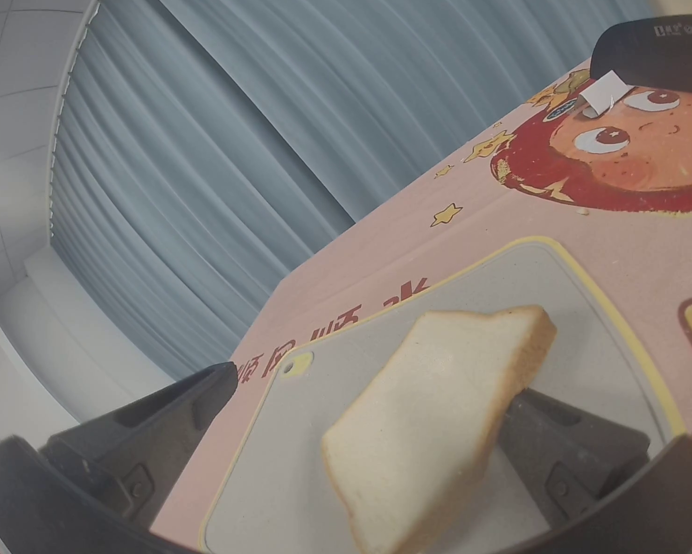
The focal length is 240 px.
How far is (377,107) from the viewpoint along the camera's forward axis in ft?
2.506

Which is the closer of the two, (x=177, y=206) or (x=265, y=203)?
(x=265, y=203)

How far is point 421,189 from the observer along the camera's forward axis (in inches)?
13.95

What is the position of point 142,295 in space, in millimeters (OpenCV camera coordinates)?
(-1695, 194, 1676)

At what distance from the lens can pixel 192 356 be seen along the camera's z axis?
202.4cm

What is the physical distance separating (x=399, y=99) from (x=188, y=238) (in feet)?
4.242

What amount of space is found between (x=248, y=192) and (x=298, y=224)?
27.5 centimetres

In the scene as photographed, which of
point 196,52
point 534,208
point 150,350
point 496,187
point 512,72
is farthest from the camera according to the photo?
point 150,350

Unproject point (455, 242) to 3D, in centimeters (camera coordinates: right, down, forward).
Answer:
(9.0, -2.7, 18.7)

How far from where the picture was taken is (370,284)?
0.793 ft

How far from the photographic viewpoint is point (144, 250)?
4.503ft

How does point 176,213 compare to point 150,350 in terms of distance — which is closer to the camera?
point 176,213

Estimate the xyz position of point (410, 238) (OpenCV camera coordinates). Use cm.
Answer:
(7.0, -4.1, 25.4)

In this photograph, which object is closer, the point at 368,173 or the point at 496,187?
the point at 496,187

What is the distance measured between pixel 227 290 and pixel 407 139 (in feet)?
4.217

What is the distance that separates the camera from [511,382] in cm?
7.3

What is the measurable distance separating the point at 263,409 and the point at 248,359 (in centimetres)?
15.2

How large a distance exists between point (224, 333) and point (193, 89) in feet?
5.057

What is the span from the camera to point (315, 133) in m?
0.832

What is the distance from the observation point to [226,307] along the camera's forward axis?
150.0cm

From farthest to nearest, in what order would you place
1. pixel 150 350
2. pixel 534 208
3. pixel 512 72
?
pixel 150 350 > pixel 512 72 > pixel 534 208

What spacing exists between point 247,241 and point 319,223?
434 mm

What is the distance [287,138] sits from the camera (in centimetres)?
81.4
